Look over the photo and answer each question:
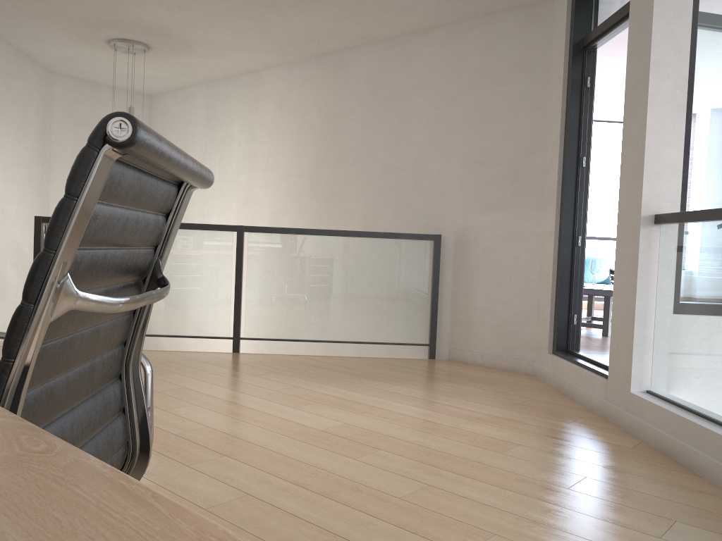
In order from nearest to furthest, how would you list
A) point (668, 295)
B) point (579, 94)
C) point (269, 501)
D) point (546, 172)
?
point (269, 501), point (668, 295), point (579, 94), point (546, 172)

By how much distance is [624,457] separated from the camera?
274 centimetres

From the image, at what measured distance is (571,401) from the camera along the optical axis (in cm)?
375

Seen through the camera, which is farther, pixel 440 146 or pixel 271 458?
pixel 440 146

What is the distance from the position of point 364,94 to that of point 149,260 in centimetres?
487

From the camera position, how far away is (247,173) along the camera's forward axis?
6732 mm

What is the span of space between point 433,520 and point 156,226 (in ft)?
4.75

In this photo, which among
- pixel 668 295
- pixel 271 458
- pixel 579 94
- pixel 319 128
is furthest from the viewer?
pixel 319 128

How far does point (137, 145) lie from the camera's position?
25.4 inches

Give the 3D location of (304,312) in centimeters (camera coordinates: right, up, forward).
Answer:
(-44, -33, 496)

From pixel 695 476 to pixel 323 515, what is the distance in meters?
1.57

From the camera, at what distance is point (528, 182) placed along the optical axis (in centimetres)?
458

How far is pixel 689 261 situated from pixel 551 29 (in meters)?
2.34

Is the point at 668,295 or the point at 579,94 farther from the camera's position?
the point at 579,94

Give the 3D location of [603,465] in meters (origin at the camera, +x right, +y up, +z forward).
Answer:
(1.02, -0.82, 2.62)

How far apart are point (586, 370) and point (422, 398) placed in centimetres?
100

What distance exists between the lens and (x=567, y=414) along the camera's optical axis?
11.3 feet

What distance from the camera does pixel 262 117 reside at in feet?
21.5

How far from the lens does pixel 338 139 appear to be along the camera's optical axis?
5.85 metres

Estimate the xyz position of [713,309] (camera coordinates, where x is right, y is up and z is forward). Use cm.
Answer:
(150, -17, 266)

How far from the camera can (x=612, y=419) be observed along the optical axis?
10.8 feet

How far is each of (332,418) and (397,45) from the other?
3519 mm
